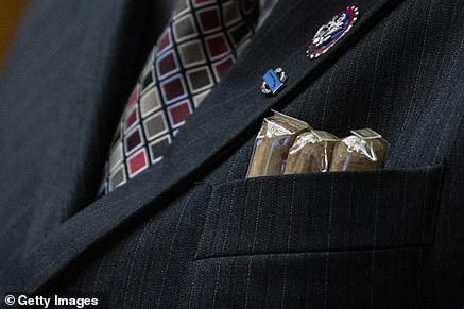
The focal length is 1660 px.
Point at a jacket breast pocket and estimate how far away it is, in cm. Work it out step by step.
Location: (322, 212)
Edges: (205, 223), (436, 202)
Span in pixels = sqrt((436 - 205)^2 + (223 - 202)^2) = 232 px
Physical span: about 9.4 cm
Depth = focal length * physical span / span in pixels = 1660 * 9.4 / 232 = 67.3 cm
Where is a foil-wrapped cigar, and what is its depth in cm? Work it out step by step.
Location: (274, 144)
Edges: (253, 177), (291, 117)
Span in pixels = sqrt((291 - 253)^2 + (177 - 117)^2) = 71 px
Physical span: about 3.0 cm
Depth = focal length * physical span / span in pixels = 1660 * 3.0 / 71 = 70.1 cm
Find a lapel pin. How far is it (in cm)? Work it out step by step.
Location: (332, 32)
Edges: (308, 56), (356, 7)
Span in pixels = sqrt((356 - 308)^2 + (56 - 7)^2) = 69 px
Physical span: about 3.0 cm
Depth = focal length * physical span / span in pixels = 1660 * 3.0 / 69 = 72.2 cm
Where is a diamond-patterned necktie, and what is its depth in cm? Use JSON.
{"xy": [205, 32], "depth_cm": 81.3}
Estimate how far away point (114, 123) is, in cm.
84.1
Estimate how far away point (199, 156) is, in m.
0.731
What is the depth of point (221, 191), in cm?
69.8
